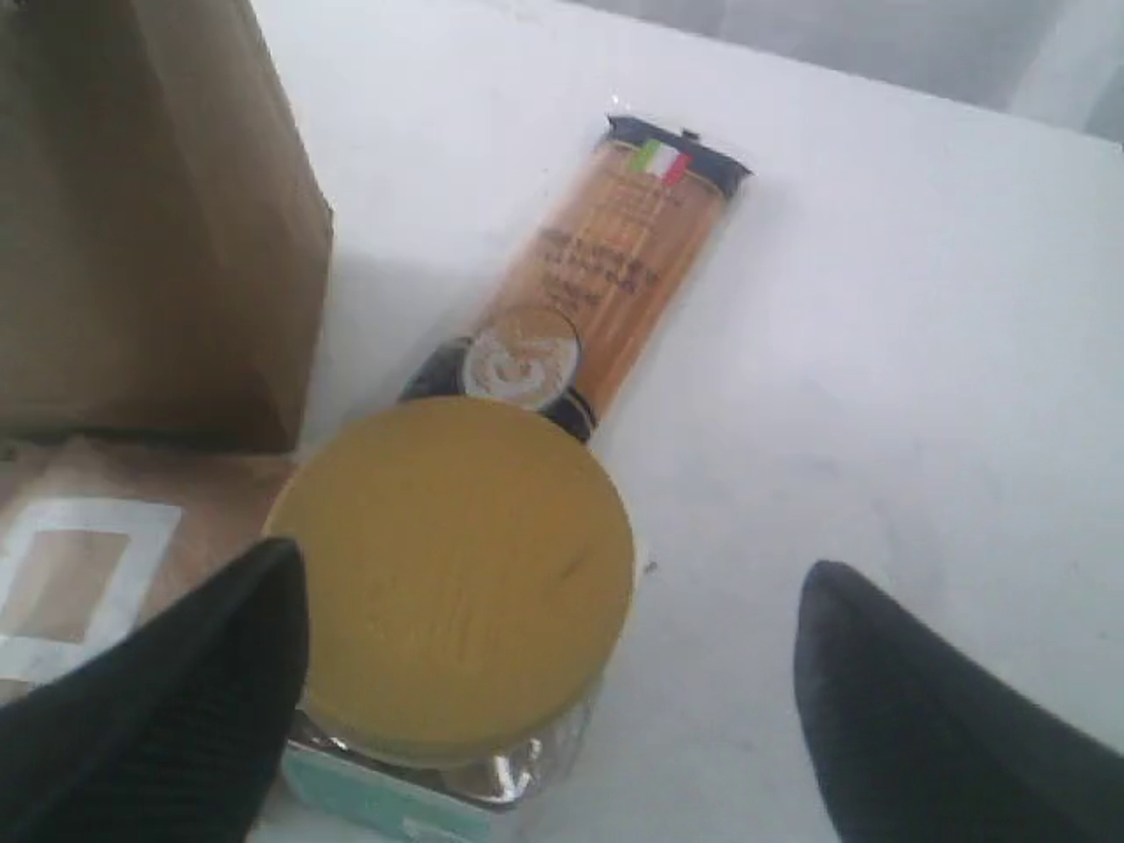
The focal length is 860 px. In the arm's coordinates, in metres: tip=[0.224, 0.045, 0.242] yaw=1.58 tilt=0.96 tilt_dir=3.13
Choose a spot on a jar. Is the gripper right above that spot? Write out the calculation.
Jar: at (459, 562)
Where the gripper would land: (533, 750)
Gap right in the image ≈ -0.019 m
Gap up in the image ≈ 0.040 m
Image right, in the arm's axes = (cos(yaw), sin(yaw)) = (cos(1.58), sin(1.58)) = (-0.009, 1.000)
Image up, in the arm's axes = (-sin(yaw), cos(yaw)) = (-1.000, -0.009)
Move = gap right · image right + gap up · image up = -0.019 · (-0.009, 1.000) + 0.040 · (-1.000, -0.009) = (-0.040, -0.019) m
Target = tip + move = (0.224, 0.045) + (-0.040, -0.019) = (0.184, 0.026) m
Distance to move = √((-0.040)² + (-0.019)²) = 0.044 m
Lined up (within 0.02 m)? 0.044 ≥ 0.02, so no
